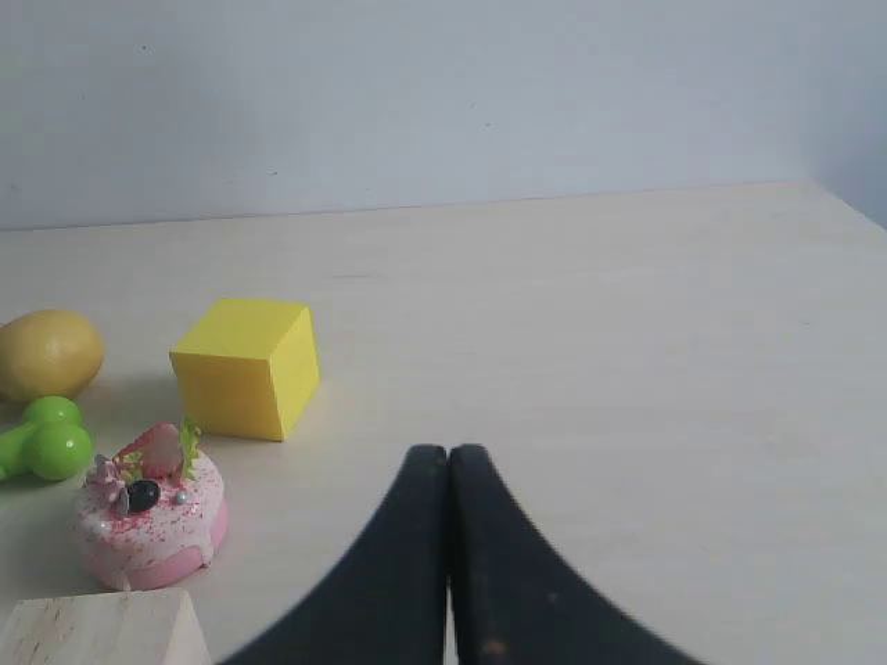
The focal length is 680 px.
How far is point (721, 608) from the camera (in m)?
0.298
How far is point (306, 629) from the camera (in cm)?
6.6
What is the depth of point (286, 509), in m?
0.351
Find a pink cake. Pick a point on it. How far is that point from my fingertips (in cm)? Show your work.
Where the fingertips would meet: at (450, 497), depth ~ 12.0 cm
Pink cake: at (151, 521), depth ~ 29.9 cm
Forward = object depth - fingertip depth = 29.9 - 12.0 = 17.9 cm
Right of the fingertips ~ -12.7 cm
Down from the fingertips ~ 6.0 cm
Distance = sqrt(forward**2 + right**2 + down**2) = sqrt(17.9**2 + (-12.7)**2 + 6.0**2) = 22.8 cm
